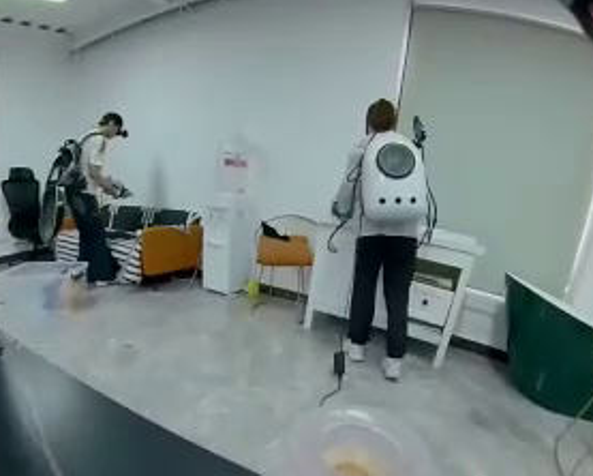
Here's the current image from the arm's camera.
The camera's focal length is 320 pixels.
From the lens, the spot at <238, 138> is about 277 centimeters away.
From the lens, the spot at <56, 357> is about 146 centimeters away.
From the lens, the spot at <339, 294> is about 213 centimeters away.
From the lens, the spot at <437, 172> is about 246 centimeters away.
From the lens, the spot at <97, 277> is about 272 centimeters away.
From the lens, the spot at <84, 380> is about 129 centimeters away.
